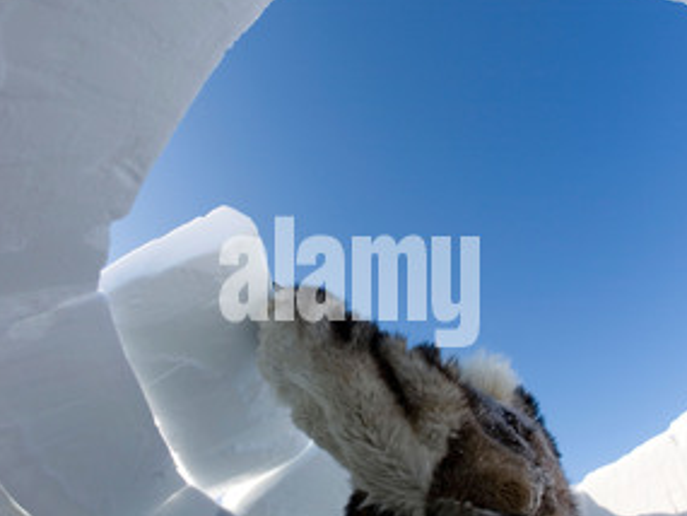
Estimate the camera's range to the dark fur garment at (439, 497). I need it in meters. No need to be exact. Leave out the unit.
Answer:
1.0
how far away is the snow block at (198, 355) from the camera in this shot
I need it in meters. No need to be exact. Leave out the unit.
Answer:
1.5
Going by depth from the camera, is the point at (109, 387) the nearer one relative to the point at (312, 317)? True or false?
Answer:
False.
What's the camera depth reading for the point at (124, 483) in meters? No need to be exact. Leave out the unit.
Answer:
1.5
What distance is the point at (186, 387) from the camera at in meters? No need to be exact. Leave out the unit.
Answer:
1.5
